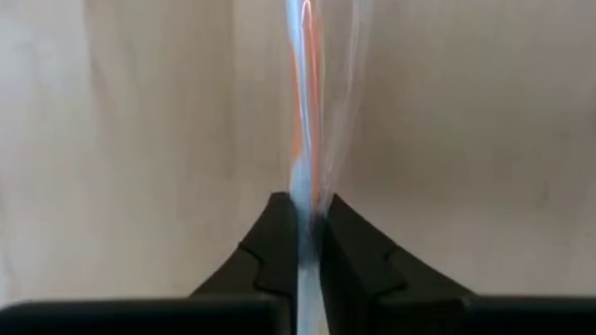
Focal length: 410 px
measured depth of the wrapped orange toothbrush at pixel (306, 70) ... 11.2 centimetres.
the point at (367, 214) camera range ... 12.2 centimetres.
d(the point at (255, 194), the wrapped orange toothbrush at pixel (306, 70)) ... 4.1 centimetres.
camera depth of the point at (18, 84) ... 12.7 centimetres.
